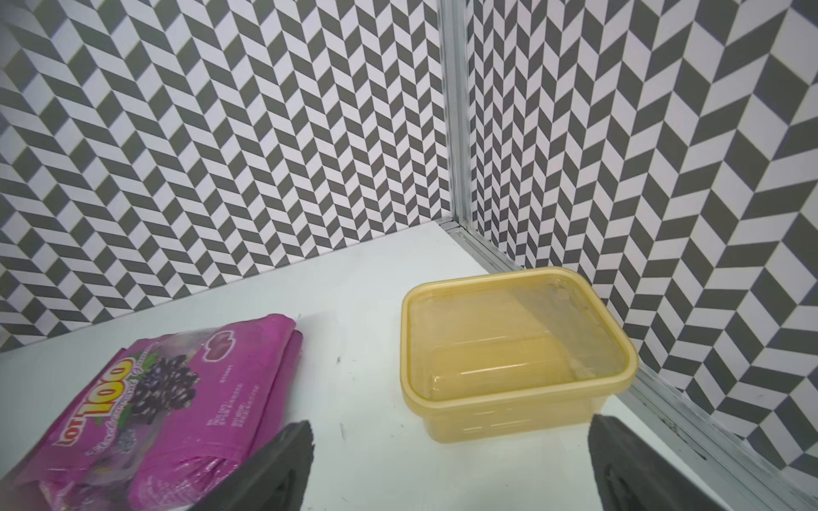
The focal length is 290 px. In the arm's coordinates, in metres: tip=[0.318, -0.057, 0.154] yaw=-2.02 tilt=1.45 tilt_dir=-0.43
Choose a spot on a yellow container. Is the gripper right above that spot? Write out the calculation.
Yellow container: pixel (509, 335)
Going straight down, the gripper lands: below the image
Gap right in the image ≈ 0.071 m
Gap up in the image ≈ 0.165 m
Image right, in the arm's axes = (cos(yaw), sin(yaw)) = (cos(-2.02), sin(-2.02)) = (-0.434, -0.901)
Image up, in the arm's axes = (-sin(yaw), cos(yaw)) = (0.901, -0.434)
Move = gap right × image right + gap up × image up = 0.071 × (-0.434, -0.901) + 0.165 × (0.901, -0.434) = (0.118, -0.136) m
Target = tip + move = (0.318, -0.057) + (0.118, -0.136) = (0.436, -0.193) m
Distance to move = √(0.118² + (-0.136)²) = 0.180 m
Lined up (within 0.02 m)? 0.180 ≥ 0.02, so no
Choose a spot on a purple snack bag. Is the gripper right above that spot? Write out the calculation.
Purple snack bag: pixel (155, 389)
Going straight down, the gripper lands: below the image
Gap right in the image ≈ -0.233 m
Gap up in the image ≈ 0.087 m
Image right, in the arm's axes = (cos(yaw), sin(yaw)) = (cos(-2.02), sin(-2.02)) = (-0.434, -0.901)
Image up, in the arm's axes = (-sin(yaw), cos(yaw)) = (0.901, -0.434)
Move = gap right × image right + gap up × image up = -0.233 × (-0.434, -0.901) + 0.087 × (0.901, -0.434) = (0.180, 0.172) m
Target = tip + move = (0.318, -0.057) + (0.180, 0.172) = (0.498, 0.115) m
Distance to move = √(0.180² + 0.172²) = 0.249 m
Lined up (within 0.02 m)? 0.249 ≥ 0.02, so no
